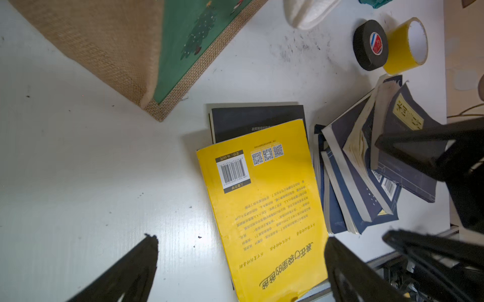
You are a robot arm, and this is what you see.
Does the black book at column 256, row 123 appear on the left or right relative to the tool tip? Going by the photo, right.
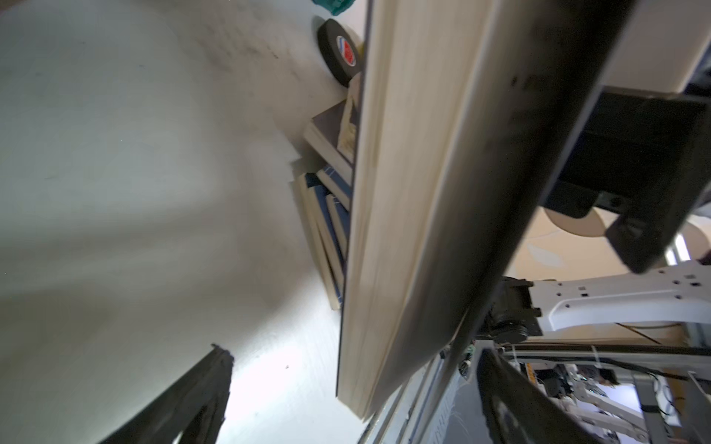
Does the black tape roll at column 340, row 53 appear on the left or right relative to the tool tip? Going by the photo, left.
